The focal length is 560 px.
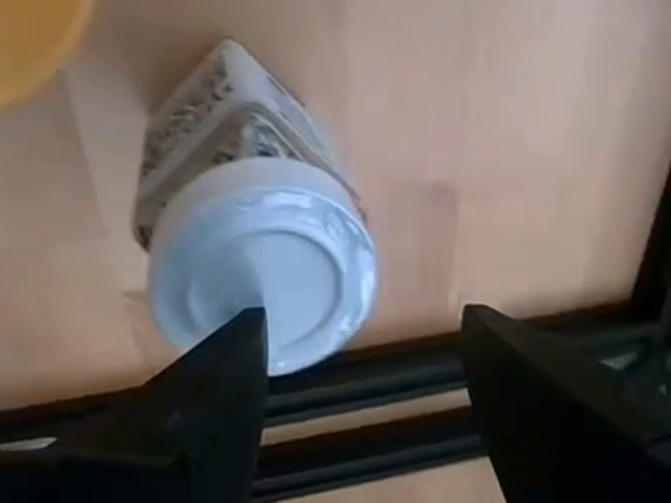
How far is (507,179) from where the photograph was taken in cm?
24.4

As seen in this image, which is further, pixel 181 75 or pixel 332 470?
pixel 332 470

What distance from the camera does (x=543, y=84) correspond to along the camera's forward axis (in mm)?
225

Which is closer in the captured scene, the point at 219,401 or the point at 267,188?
the point at 219,401

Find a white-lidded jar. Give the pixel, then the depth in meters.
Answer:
(262, 278), 0.115 meters

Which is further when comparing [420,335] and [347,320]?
[420,335]

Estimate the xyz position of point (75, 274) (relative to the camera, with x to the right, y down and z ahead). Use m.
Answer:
(-0.102, 0.009, 0.215)

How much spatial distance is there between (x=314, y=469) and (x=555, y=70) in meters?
0.217

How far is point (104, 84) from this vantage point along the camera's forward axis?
0.183 meters

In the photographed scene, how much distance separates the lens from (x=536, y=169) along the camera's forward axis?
24.4cm

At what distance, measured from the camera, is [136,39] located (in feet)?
0.584

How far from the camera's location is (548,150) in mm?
241

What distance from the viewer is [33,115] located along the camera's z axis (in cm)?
18.1

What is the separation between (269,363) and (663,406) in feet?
0.254

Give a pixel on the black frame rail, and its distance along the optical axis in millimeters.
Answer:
(403, 368), 269 millimeters

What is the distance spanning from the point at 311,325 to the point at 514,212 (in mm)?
159

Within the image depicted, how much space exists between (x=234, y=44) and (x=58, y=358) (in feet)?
0.493

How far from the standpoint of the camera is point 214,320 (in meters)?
0.117

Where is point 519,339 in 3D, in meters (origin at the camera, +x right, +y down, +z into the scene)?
(0.029, 0.014, 0.092)
